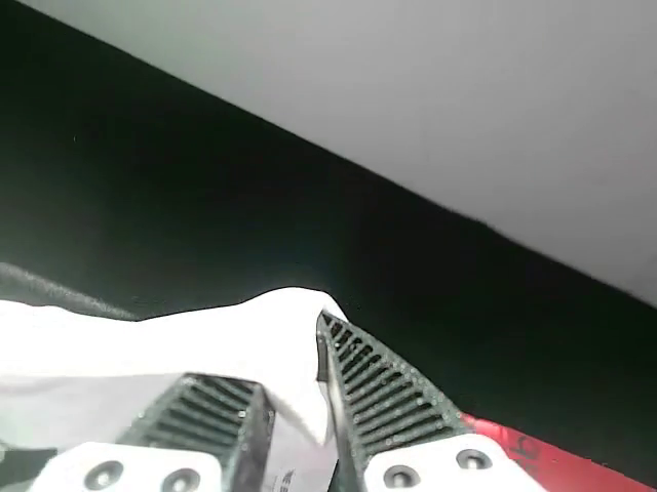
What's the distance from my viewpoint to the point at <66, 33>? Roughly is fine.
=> Its depth is about 37 centimeters.
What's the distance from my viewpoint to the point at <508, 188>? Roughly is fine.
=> Its depth is about 36 centimeters.
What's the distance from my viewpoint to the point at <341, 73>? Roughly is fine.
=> Its depth is about 33 centimeters.
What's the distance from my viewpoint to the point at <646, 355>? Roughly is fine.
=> Its depth is about 37 centimeters.
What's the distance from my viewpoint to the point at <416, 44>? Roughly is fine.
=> Its depth is about 30 centimeters.
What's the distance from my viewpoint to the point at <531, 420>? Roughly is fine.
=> Its depth is about 31 centimeters.
